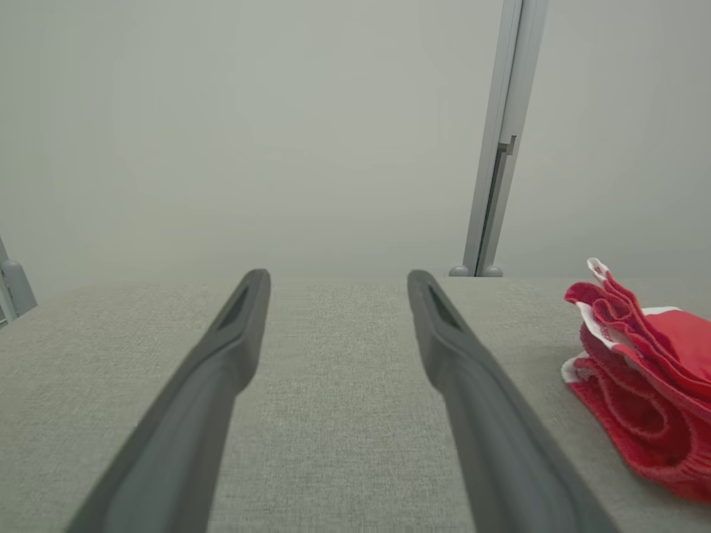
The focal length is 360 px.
Tell me the distance from the viewpoint to the garment located at (683, 400). In inches, please. Round it.
=> 7
How much further away from here is the spot at pixel (166, 237) than the spot at pixel (44, 427) (inches)? Round it.
=> 20
Between the spot at pixel (255, 20) and the spot at pixel (84, 403), which is further from where the shot was taken?
=> spot at pixel (255, 20)
